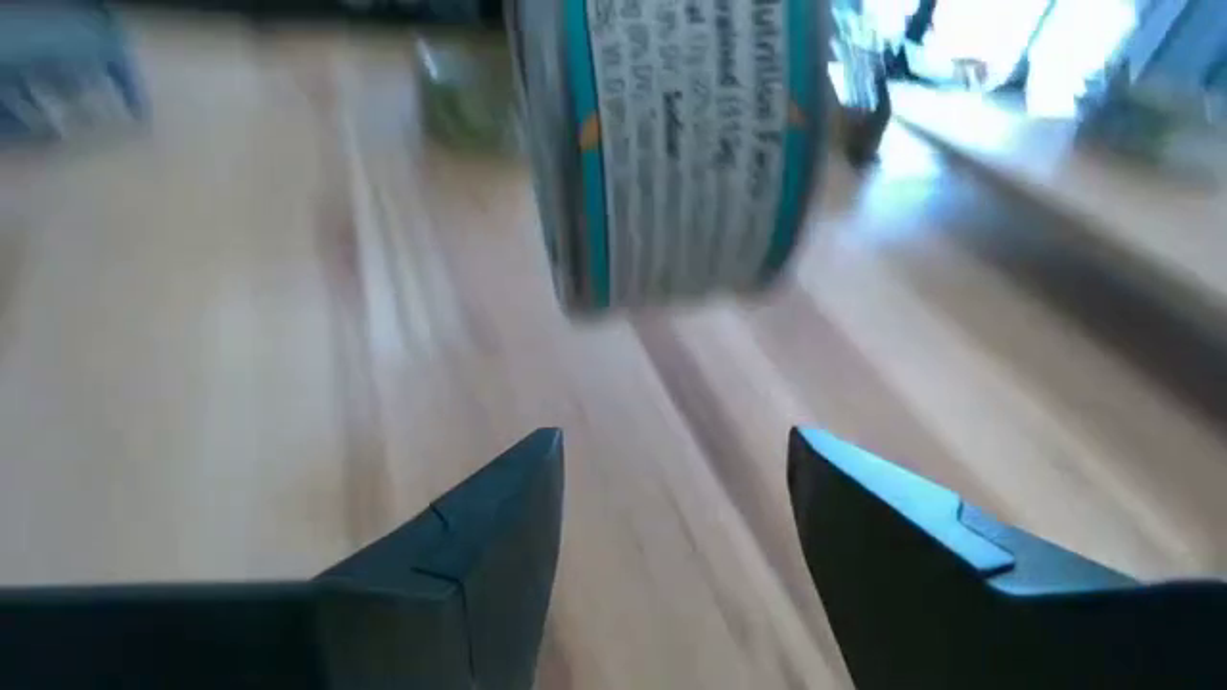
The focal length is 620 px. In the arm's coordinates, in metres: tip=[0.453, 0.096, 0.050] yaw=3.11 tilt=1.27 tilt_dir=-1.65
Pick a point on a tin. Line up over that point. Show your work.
Tin: pixel (671, 154)
Where the gripper would land: (633, 618)
Error right in the image: about -0.012 m, ignoring height (the point only appears right of the landing spot because of the viewpoint)
Error up in the image: about 0.008 m
Image right, in the arm's axes = (cos(yaw), sin(yaw)) = (cos(3.11), sin(3.11)) = (-1.000, 0.032)
Image up, in the arm's axes = (-sin(yaw), cos(yaw)) = (-0.032, -1.000)
Move = error right * image right + error up * image up = -0.012 * (-1.000, 0.032) + 0.008 * (-0.032, -1.000) = (0.012, -0.008) m
Goal = tip + move = (0.453, 0.096) + (0.012, -0.008) = (0.465, 0.088) m
Distance to move = sqrt(0.012^2 + (-0.008)^2) = 0.014 m
Lined up before the move (within 0.02 m)? 0.014 < 0.02, so yes
